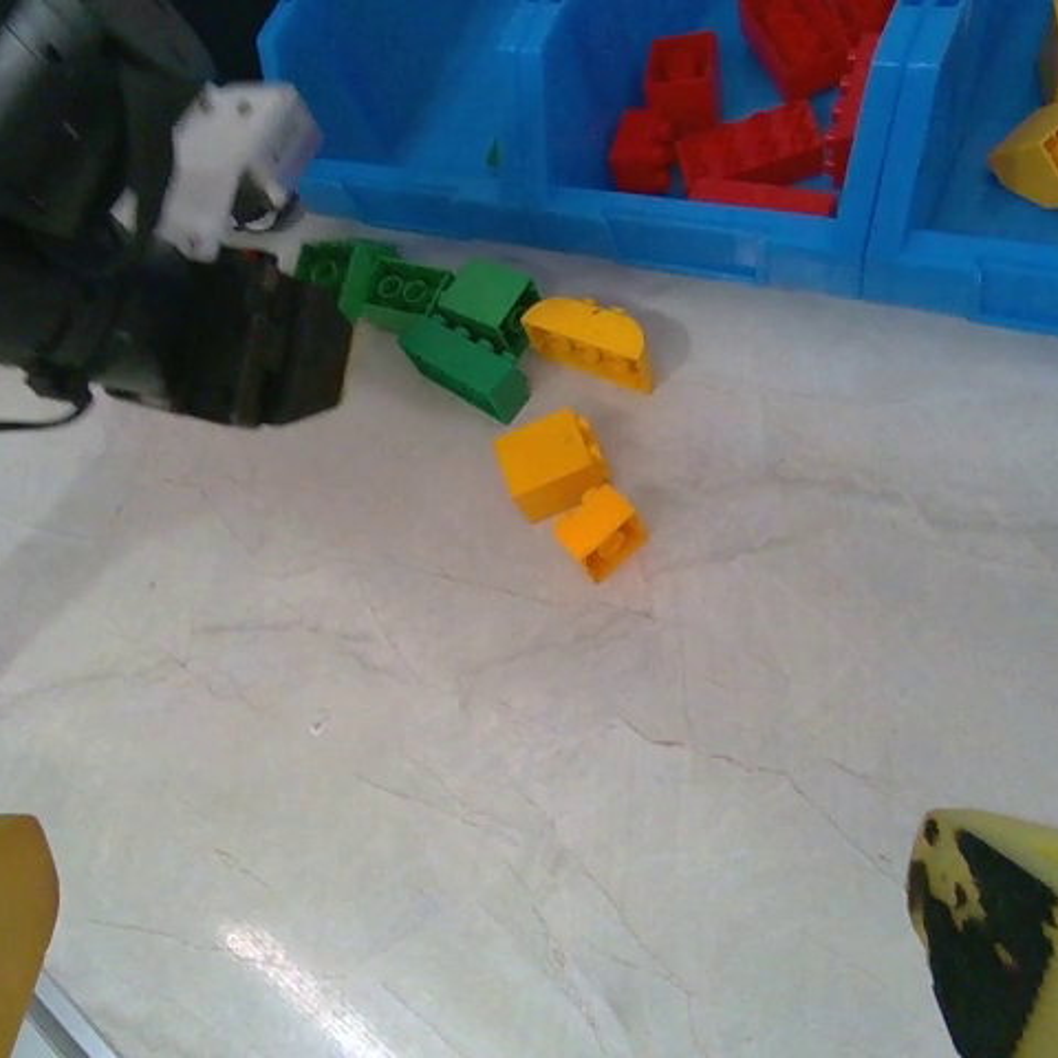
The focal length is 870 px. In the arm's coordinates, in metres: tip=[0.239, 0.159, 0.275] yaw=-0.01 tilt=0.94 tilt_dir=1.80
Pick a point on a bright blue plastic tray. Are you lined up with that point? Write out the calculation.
Bright blue plastic tray: at (1030, 298)
Going straight down, the gripper lands at: (697, 913)
Offset right in the image ≈ 0.152 m
Offset up in the image ≈ 0.208 m
Image right, in the arm's axes = (cos(yaw), sin(yaw)) = (cos(-0.01), sin(-0.01)) = (1.000, -0.010)
Image up, in the arm's axes = (-sin(yaw), cos(yaw)) = (0.010, 1.000)
Move = offset right × image right + offset up × image up = 0.152 × (1.000, -0.010) + 0.208 × (0.010, 1.000) = (0.154, 0.206) m
Goal = tip + move = (0.239, 0.159) + (0.154, 0.206) = (0.393, 0.365) m
Length of the move = √(0.154² + 0.206²) = 0.257 m
Lined up (within 0.02 m)? 0.257 ≥ 0.02, so no
